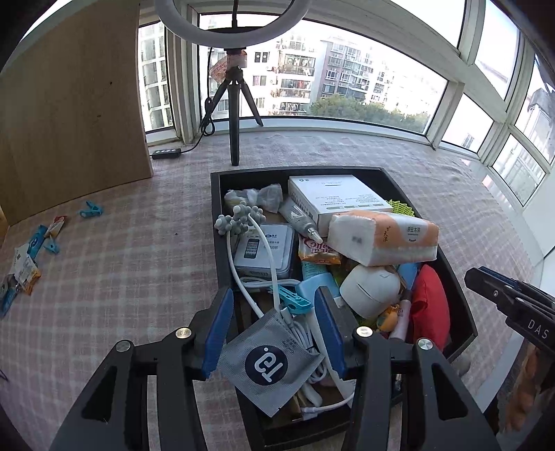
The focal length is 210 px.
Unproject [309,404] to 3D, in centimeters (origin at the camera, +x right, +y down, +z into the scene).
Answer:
(3.4, 16.2, 15.5)

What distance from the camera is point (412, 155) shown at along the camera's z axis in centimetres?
54.0

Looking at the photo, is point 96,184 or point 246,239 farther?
point 96,184

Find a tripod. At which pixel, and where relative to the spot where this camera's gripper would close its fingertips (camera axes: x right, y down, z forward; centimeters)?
(236,104), offset (-6.8, -27.0, 19.9)

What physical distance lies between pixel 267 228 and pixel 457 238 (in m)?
0.421

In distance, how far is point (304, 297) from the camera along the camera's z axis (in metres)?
0.199

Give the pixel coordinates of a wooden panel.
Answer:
(69, 104)

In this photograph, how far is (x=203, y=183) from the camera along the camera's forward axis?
13.92 inches

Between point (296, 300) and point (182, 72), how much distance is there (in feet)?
1.429

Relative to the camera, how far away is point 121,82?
0.217 m

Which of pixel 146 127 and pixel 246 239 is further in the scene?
pixel 146 127

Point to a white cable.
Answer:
(259, 284)

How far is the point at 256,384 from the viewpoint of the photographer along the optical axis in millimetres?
147

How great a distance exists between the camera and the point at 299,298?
0.194 m

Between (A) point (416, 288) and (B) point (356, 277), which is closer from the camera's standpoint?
(B) point (356, 277)

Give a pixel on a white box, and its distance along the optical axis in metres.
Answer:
(338,201), 0.265 metres

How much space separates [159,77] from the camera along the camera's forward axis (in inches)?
12.91

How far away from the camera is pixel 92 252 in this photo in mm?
247

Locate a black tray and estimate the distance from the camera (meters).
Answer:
(222,264), 0.214 meters

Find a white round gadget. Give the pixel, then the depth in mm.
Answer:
(369, 290), 170 mm

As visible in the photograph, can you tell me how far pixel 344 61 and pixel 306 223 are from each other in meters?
0.496

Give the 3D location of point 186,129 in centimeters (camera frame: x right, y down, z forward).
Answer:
(-19.4, -23.4, 40.4)

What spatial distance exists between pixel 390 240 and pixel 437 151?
81.7 cm
